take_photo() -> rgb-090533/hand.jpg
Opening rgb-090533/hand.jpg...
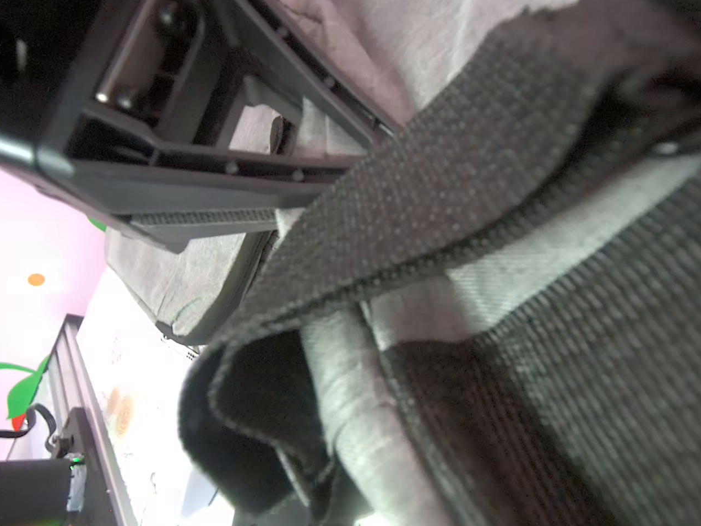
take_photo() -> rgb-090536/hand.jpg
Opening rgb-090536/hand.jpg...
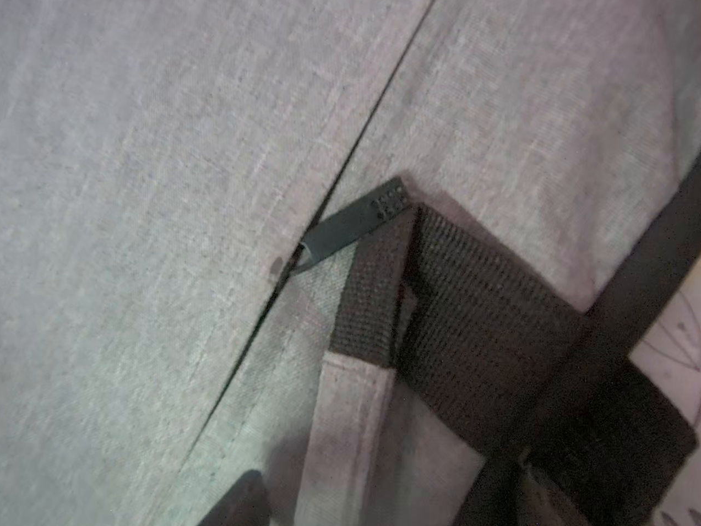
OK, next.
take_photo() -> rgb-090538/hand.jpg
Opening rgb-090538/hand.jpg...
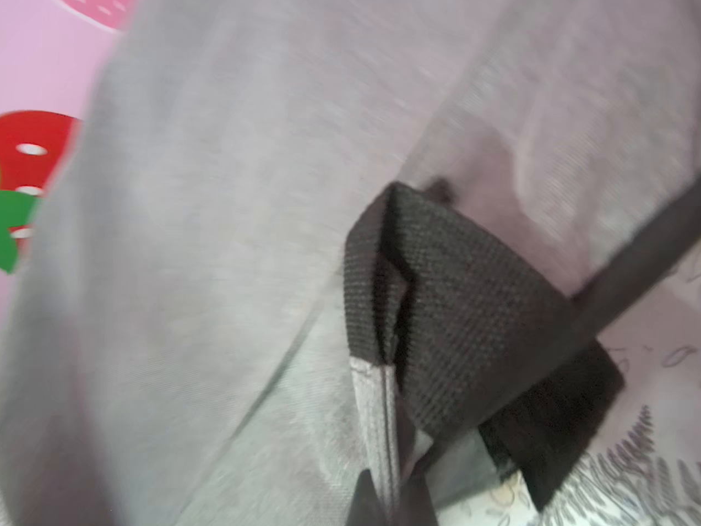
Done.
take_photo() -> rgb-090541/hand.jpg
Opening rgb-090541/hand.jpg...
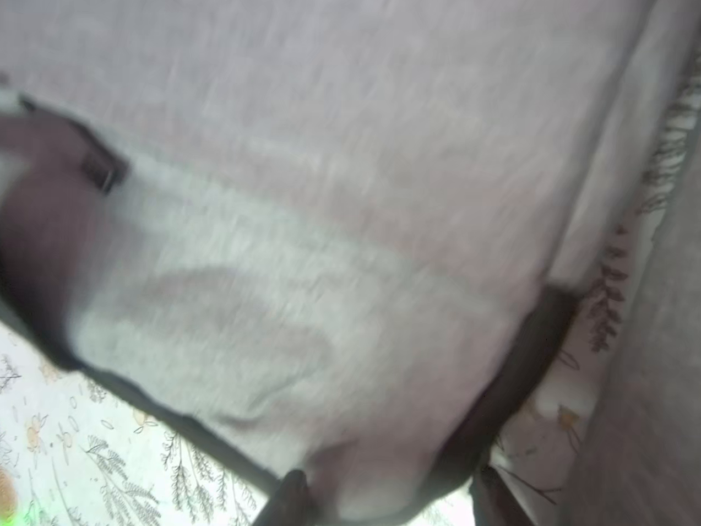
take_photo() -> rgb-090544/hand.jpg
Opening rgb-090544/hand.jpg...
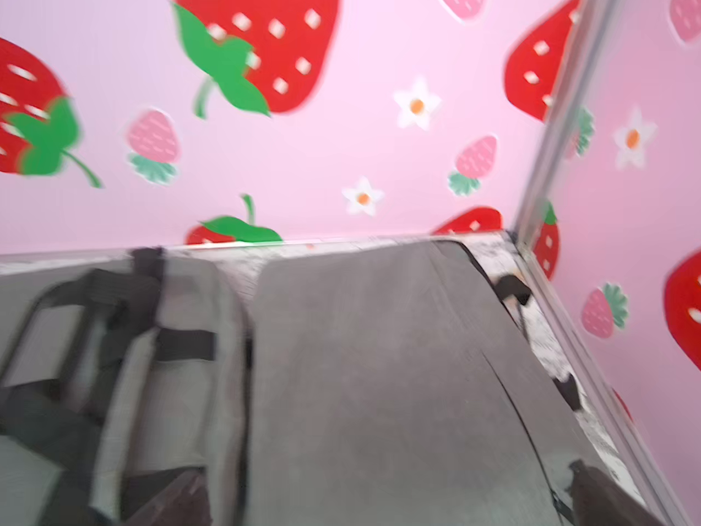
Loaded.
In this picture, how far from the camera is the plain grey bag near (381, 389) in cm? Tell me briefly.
I'd say 34.0 cm.
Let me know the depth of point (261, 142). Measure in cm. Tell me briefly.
Estimated at 50.9 cm.
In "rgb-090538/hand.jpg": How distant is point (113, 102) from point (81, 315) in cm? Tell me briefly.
The distance is about 11.0 cm.
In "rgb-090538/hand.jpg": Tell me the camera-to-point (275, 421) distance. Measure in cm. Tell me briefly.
The depth is 12.8 cm.
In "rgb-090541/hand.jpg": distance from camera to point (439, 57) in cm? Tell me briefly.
7.7 cm from the camera.
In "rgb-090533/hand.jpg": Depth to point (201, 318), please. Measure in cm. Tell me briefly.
Depth: 26.2 cm.
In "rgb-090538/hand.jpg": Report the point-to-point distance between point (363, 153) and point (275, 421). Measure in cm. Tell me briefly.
It's about 8.9 cm.
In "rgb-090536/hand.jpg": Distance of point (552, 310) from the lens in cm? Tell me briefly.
I'd say 8.4 cm.
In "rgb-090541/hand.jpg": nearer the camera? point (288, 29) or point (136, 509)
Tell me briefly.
That's point (288, 29).
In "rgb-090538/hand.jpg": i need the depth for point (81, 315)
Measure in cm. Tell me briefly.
I'd estimate 19.3 cm.
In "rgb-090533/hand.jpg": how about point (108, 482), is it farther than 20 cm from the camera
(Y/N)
Y.
